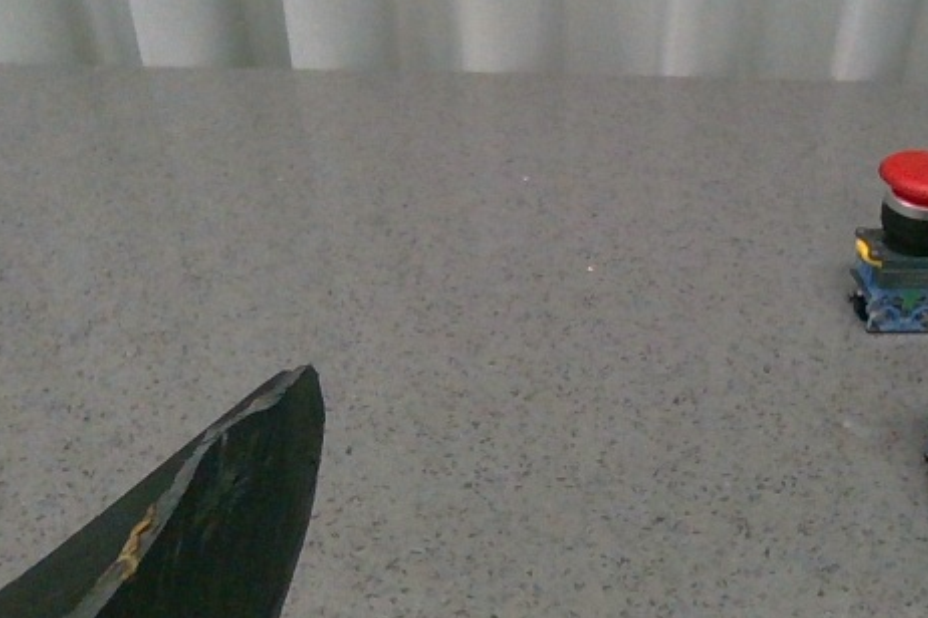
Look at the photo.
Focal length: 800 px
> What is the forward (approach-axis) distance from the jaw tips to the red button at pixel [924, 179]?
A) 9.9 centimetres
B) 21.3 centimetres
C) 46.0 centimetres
B) 21.3 centimetres
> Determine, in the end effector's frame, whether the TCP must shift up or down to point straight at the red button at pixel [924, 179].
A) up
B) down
B) down
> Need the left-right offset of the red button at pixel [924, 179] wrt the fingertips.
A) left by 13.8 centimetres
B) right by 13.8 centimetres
B) right by 13.8 centimetres
